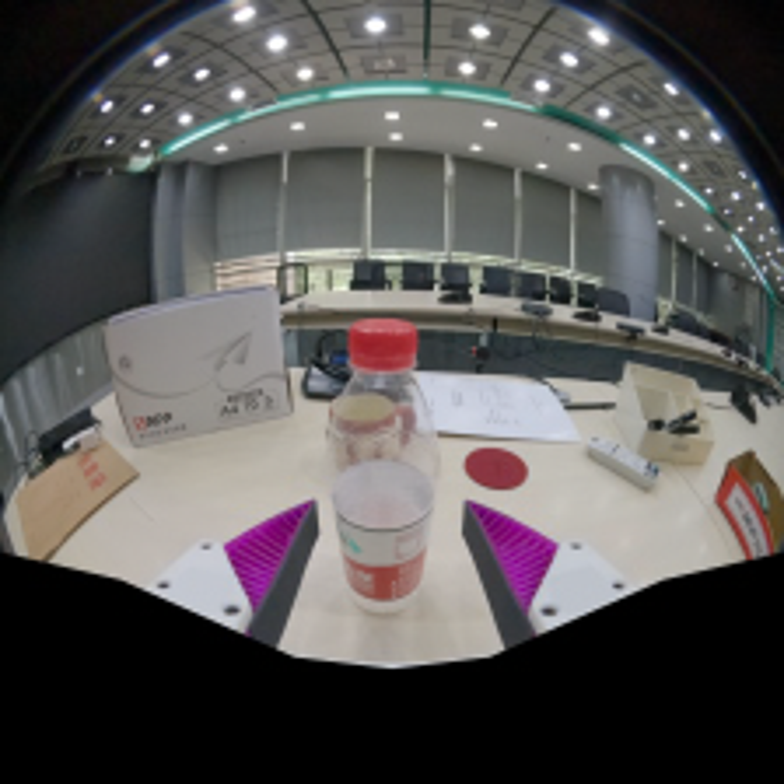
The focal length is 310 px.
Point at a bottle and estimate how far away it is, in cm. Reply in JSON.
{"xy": [383, 439], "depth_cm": 13.7}
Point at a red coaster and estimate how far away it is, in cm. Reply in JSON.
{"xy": [495, 470], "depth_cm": 38.4}
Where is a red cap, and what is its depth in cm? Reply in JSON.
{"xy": [372, 344], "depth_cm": 13.0}
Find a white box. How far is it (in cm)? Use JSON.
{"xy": [180, 369], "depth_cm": 38.2}
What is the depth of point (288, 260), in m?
4.395
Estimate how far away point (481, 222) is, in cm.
455.0
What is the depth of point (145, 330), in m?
0.330
